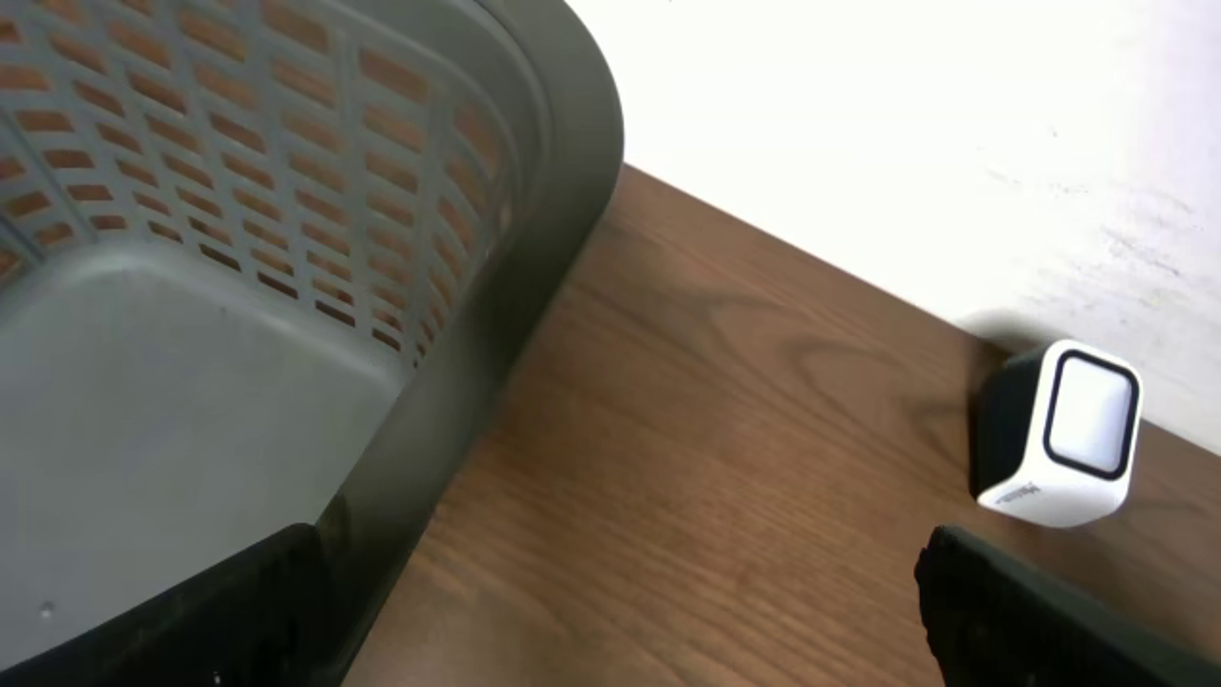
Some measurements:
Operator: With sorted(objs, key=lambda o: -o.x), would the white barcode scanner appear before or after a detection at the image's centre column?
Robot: before
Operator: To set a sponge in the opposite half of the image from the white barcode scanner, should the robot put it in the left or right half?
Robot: left
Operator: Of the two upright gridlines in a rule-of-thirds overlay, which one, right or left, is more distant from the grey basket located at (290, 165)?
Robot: right
